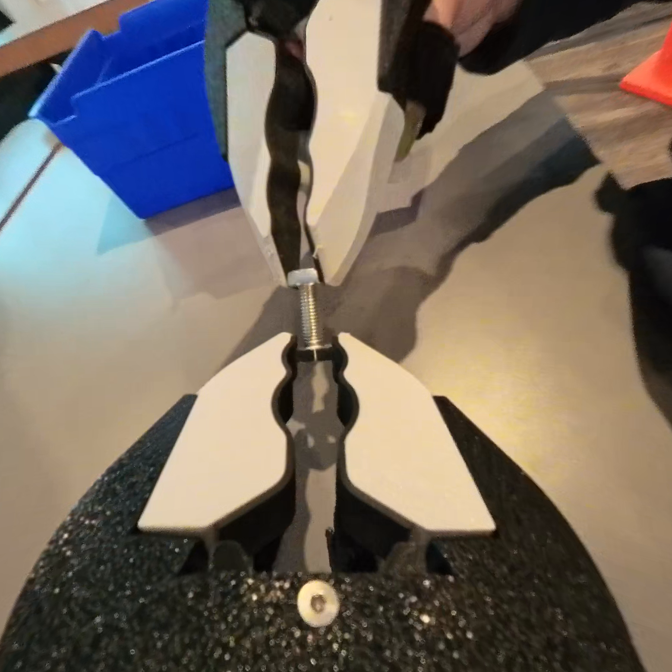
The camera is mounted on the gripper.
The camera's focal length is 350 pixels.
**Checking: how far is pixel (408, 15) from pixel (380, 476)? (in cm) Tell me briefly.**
Around 11.8 cm, point to point.

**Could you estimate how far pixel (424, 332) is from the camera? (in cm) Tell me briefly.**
Roughly 20.1 cm from the viewpoint.

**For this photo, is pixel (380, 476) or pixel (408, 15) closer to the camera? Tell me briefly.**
Pixel (380, 476) is in front.

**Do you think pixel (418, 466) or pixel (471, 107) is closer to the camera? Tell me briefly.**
Pixel (418, 466).

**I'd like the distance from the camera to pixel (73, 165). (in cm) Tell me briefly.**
Pixel (73, 165) sits about 46.7 cm away.

